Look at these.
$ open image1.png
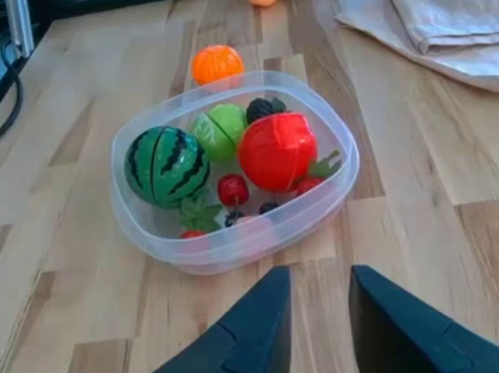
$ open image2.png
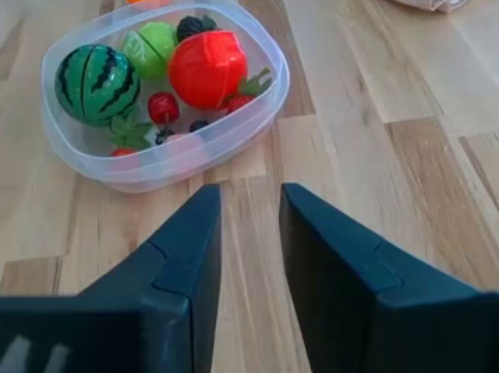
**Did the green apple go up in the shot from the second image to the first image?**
no

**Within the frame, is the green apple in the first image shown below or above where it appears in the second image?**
below

